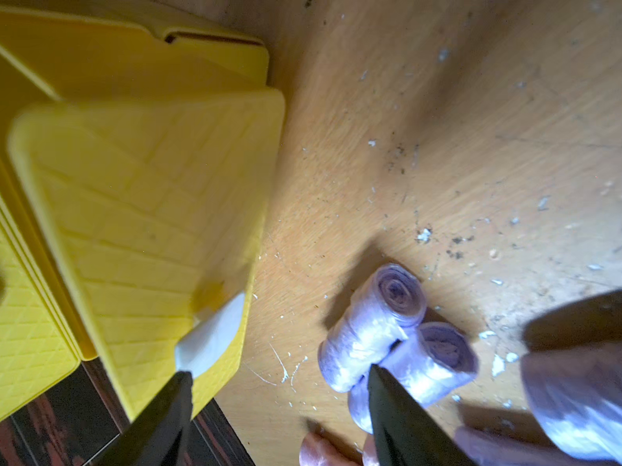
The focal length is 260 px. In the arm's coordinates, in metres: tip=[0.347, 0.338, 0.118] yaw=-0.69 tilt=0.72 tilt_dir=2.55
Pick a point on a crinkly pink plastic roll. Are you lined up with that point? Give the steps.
Crinkly pink plastic roll: at (385, 311)
Where the gripper would land, going straight down: (392, 250)
Offset right in the picture ≈ 0.014 m (measured in the arm's xy plane; from this camera angle, the point appears left of the landing spot)
Offset up in the picture ≈ -0.015 m
Picture right, in the arm's axes = (cos(yaw), sin(yaw)) = (cos(-0.69), sin(-0.69)) = (0.771, -0.637)
Picture up, in the arm's axes = (-sin(yaw), cos(yaw)) = (0.637, 0.771)
Move = offset right × picture right + offset up × picture up = 0.014 × (0.771, -0.637) + (-0.015) × (0.637, 0.771) = (0.001, -0.020) m
Target = tip + move = (0.347, 0.338) + (0.001, -0.020) = (0.348, 0.318) m
Length of the move = √(0.001² + (-0.020)²) = 0.02002 m
Lined up (within 0.02 m)? 0.02002 ≥ 0.02, so no
